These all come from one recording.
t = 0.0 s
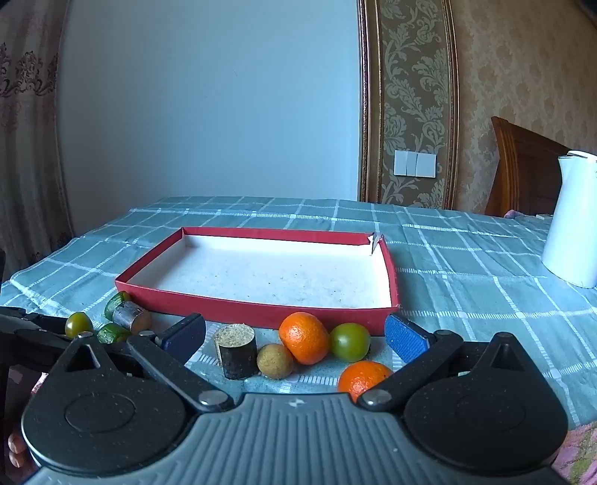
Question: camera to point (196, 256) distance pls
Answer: The camera sees point (196, 256) at a depth of 408 millimeters.

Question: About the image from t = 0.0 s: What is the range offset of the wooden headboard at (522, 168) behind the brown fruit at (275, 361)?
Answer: The depth of the wooden headboard at (522, 168) exceeds that of the brown fruit at (275, 361) by 665 millimeters.

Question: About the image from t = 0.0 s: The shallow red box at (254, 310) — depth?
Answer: The distance between the lens and the shallow red box at (254, 310) is 255 millimeters.

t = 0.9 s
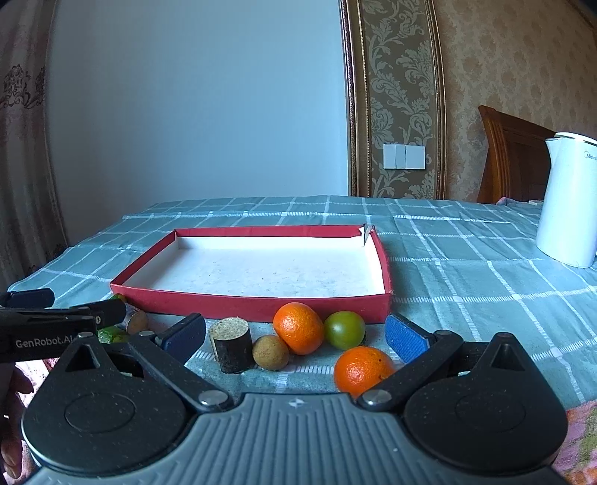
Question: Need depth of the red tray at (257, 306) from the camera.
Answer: The red tray at (257, 306) lies at roughly 256 millimeters from the camera.

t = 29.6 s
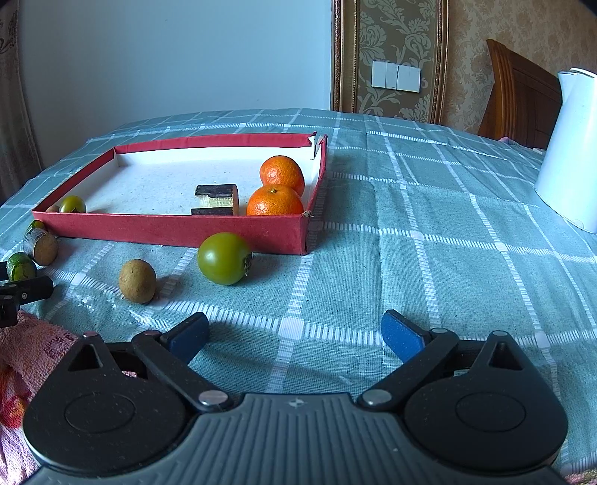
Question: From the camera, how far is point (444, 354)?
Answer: The distance from the camera to point (444, 354) comes out to 71 millimeters.

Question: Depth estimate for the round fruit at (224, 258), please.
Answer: The distance between the lens and the round fruit at (224, 258) is 165 millimeters.

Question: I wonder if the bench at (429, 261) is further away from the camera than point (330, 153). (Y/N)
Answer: N

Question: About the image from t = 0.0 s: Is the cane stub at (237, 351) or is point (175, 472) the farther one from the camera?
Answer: Of the cane stub at (237, 351) and point (175, 472), the more remote from the camera is the cane stub at (237, 351).

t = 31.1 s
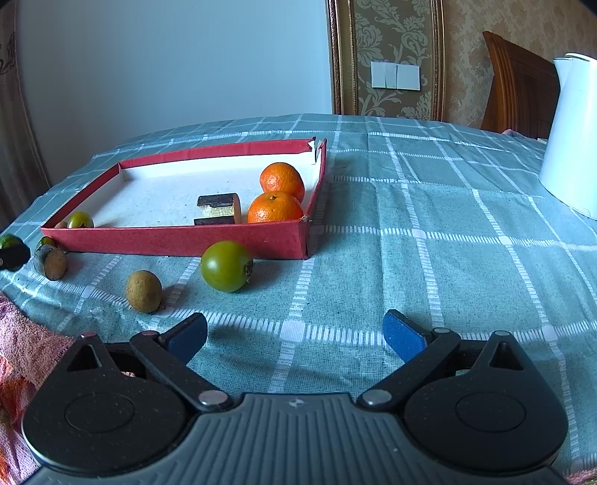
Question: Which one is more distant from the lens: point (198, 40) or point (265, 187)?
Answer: Of point (198, 40) and point (265, 187), the more remote from the camera is point (198, 40).

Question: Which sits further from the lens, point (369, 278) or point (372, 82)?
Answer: Between point (372, 82) and point (369, 278), the object deeper in the scene is point (372, 82).

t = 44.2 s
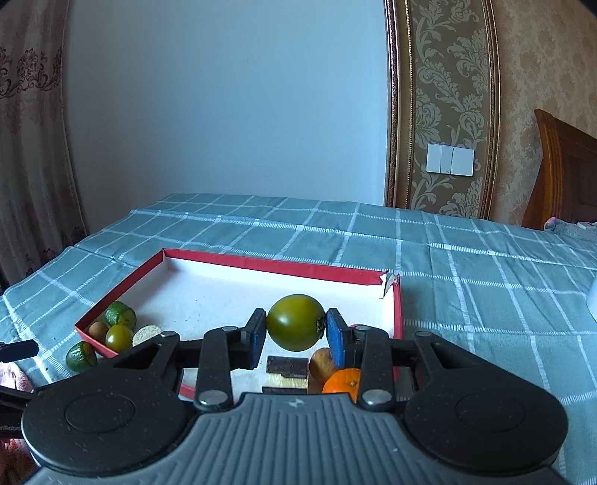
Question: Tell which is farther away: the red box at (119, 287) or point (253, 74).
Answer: Seen from the camera, of the red box at (119, 287) and point (253, 74) the further one is point (253, 74).

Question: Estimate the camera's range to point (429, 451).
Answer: From the viewpoint of this photo, point (429, 451) is 37 millimeters away.

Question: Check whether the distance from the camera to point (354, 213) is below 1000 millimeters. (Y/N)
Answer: Y

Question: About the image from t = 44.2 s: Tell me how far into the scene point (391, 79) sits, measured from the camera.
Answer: Measured from the camera, point (391, 79) is 645 millimeters away.

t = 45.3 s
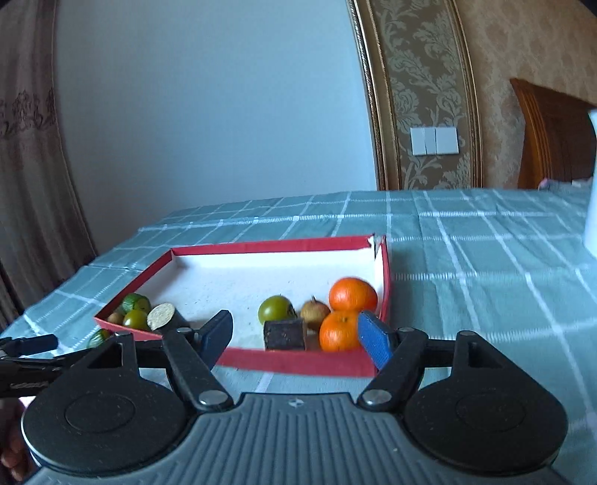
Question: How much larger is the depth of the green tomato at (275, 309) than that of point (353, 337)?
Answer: The depth gap between point (353, 337) and the farther green tomato at (275, 309) is 48 millimeters.

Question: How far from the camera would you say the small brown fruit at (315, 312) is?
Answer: From the lens, the small brown fruit at (315, 312) is about 243 millimeters away.

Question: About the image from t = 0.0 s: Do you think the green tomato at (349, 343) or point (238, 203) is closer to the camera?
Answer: Of the green tomato at (349, 343) and point (238, 203), the shallower in depth is the green tomato at (349, 343).

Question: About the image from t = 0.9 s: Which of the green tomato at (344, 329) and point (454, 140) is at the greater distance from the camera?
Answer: Between the green tomato at (344, 329) and point (454, 140), the greater distance from the camera belongs to point (454, 140).

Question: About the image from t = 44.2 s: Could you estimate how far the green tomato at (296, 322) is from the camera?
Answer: From the lens, the green tomato at (296, 322) is about 128 millimeters away.

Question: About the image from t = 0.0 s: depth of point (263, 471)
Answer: From where the picture was taken, point (263, 471) is about 36 millimeters away.

